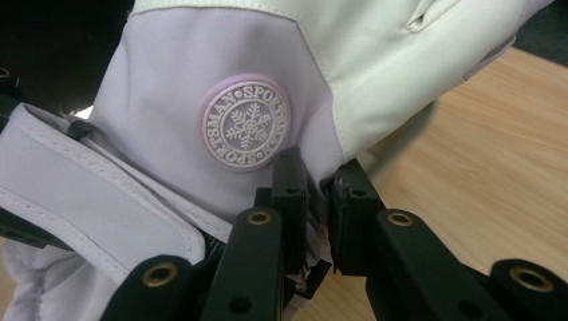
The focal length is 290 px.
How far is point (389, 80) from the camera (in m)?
0.09
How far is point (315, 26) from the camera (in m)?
0.09
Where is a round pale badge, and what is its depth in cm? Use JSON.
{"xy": [245, 121], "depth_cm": 8.9}
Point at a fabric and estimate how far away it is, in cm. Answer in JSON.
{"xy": [243, 79], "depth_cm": 8.5}
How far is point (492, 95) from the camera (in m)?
0.32
